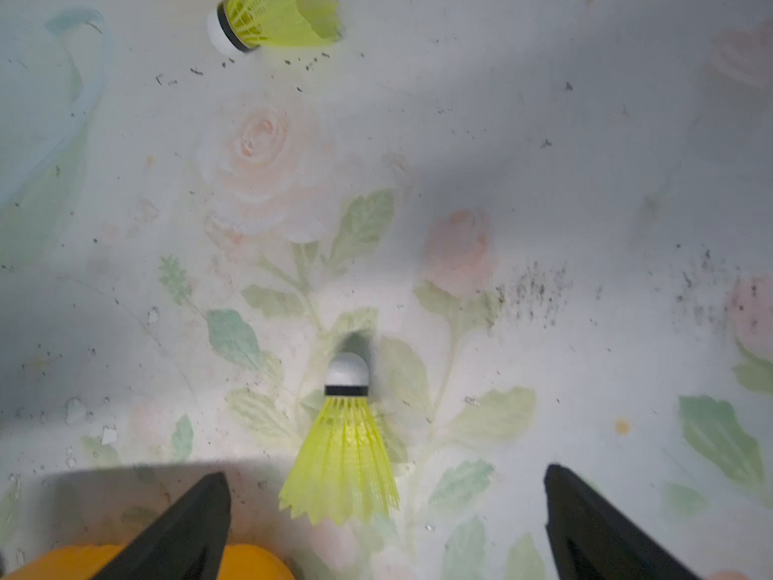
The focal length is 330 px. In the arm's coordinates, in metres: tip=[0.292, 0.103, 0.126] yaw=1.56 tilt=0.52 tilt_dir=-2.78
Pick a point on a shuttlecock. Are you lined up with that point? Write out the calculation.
Shuttlecock: at (265, 16)
Where the gripper would land: (415, 385)
Error right in the image ~ -0.083 m
Error up in the image ~ 0.200 m
Image right, in the arm's axes = (cos(yaw), sin(yaw)) = (cos(1.56), sin(1.56)) = (0.011, 1.000)
Image up, in the arm's axes = (-sin(yaw), cos(yaw)) = (-1.000, 0.011)
Move = error right * image right + error up * image up = -0.083 * (0.011, 1.000) + 0.200 * (-1.000, 0.011) = (-0.201, -0.081) m
Goal = tip + move = (0.292, 0.103) + (-0.201, -0.081) = (0.091, 0.022) m
Length of the move = sqrt((-0.201)**2 + (-0.081)**2) = 0.217 m
Lined up (within 0.02 m)? 0.217 >= 0.02, so no
